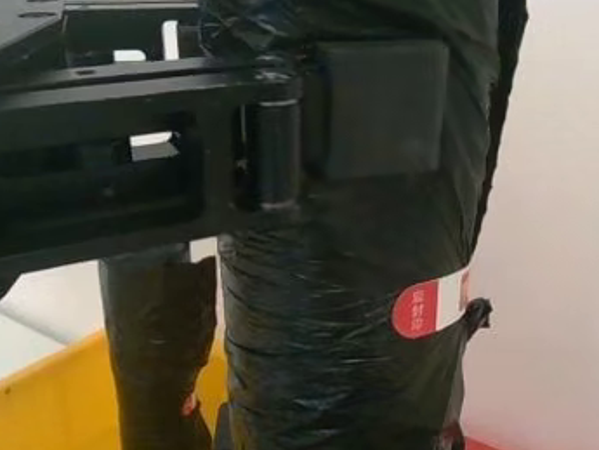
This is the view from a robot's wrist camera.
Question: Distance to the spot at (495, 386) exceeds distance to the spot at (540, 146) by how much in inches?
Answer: Approximately 2.0 inches.

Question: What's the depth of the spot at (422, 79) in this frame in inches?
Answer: 3.7 inches or so.

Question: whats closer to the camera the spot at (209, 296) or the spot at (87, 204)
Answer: the spot at (87, 204)

